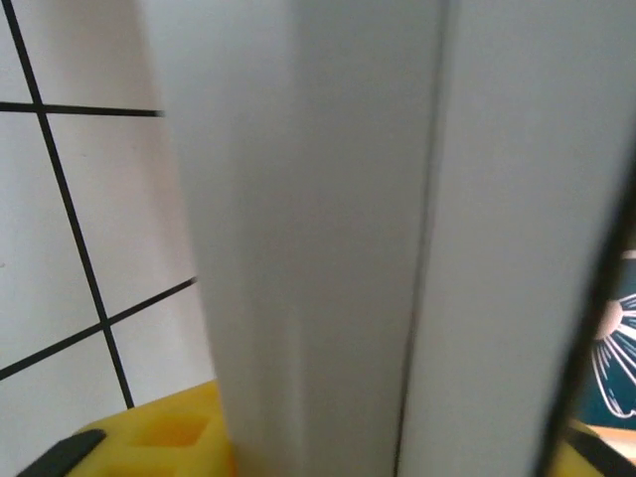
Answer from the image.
Prompt: please estimate depth for point (172, 399)
a) 74 millimetres b) 39 millimetres c) 21 millimetres
Response: a)

Prompt: Give an estimate of the distance between point (189, 379) and point (131, 277).
a) 72 millimetres b) 309 millimetres c) 35 millimetres d) 149 millimetres
Response: a)

Prompt: depth from camera for point (167, 210)
a) 334 millimetres b) 226 millimetres c) 496 millimetres
Response: b)

Prompt: How much distance lies between point (172, 399) and point (18, 397), point to point?
a) 225 millimetres b) 36 millimetres c) 66 millimetres d) 122 millimetres
Response: d)

Prompt: More than 98 millimetres between the camera and point (34, 355)?
a) No b) Yes
Response: b)

Prompt: Find which of point (18, 397) and point (131, 277) lies farther from the camera.
a) point (18, 397) b) point (131, 277)
Response: b)

Prompt: How far does the camera sit from point (152, 300)?
a) 212 millimetres b) 137 millimetres
Response: a)

